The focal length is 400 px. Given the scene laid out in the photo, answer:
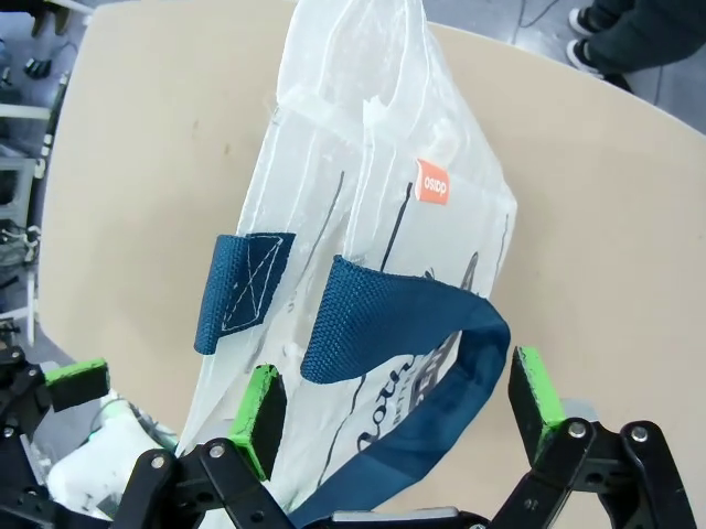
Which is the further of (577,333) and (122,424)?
(122,424)

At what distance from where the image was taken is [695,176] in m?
0.303

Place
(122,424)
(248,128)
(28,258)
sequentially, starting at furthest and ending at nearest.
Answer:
(28,258)
(122,424)
(248,128)

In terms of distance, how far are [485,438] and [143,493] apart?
408mm

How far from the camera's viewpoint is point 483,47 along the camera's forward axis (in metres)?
0.342

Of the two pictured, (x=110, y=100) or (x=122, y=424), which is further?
(x=122, y=424)

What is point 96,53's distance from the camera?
1.508 feet

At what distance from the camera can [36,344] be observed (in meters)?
1.556

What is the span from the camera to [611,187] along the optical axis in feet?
1.095

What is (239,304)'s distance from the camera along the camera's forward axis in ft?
0.420

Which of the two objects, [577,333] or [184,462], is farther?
[577,333]

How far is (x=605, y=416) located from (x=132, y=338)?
61.7 centimetres

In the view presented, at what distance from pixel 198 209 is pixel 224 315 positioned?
1.207ft

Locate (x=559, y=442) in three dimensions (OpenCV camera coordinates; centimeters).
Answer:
(4.9, 4.0, 8.0)

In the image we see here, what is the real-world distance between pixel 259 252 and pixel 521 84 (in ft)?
1.113

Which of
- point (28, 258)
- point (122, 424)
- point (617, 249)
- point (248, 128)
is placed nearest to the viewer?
point (617, 249)

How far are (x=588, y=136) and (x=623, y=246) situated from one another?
0.379ft

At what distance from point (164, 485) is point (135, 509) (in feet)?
0.034

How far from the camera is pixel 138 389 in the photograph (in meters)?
0.522

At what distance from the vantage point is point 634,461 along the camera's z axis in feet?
0.232

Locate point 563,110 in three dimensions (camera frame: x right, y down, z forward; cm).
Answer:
(20.5, -15.8, 33.4)

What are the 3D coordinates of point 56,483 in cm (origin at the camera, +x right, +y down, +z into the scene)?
(-50.4, 35.8, 47.5)

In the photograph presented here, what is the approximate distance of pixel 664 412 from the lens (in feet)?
1.139
